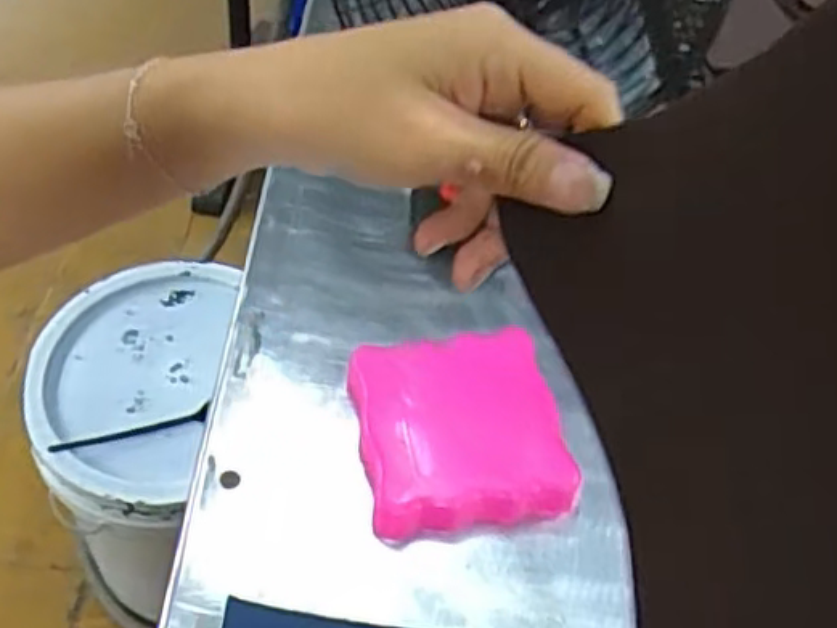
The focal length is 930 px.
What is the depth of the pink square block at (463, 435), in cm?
49.2
